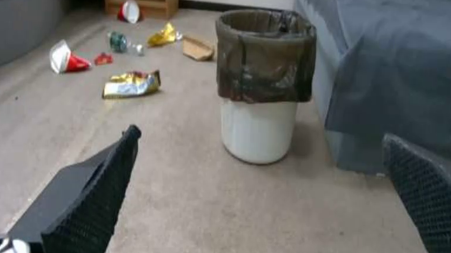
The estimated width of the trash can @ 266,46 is 0.228 metres.
